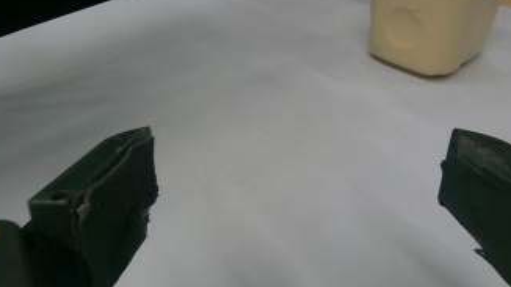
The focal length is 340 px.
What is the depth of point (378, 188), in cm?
21.1
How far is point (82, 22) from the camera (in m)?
0.479
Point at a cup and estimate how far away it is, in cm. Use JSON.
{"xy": [436, 2], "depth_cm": 24.0}
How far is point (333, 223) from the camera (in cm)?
19.7
